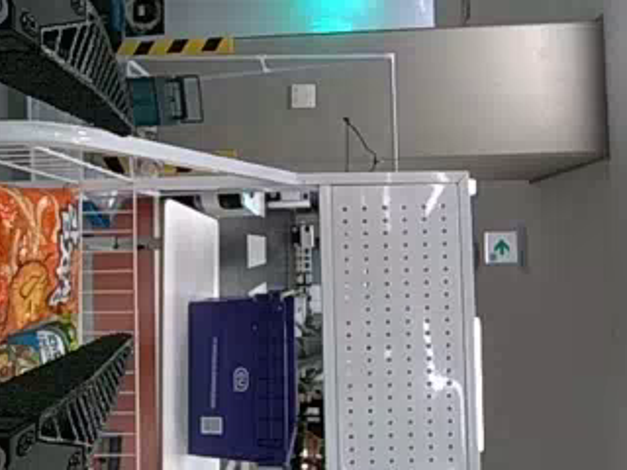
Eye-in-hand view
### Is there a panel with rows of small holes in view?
Yes

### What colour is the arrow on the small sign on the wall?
Green

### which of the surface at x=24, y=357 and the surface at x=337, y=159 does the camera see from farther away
surface at x=337, y=159

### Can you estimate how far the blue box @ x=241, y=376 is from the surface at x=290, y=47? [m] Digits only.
1.73

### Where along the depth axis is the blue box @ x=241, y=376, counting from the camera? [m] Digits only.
1.37

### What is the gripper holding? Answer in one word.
Nothing

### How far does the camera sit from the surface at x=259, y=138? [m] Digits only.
2.27

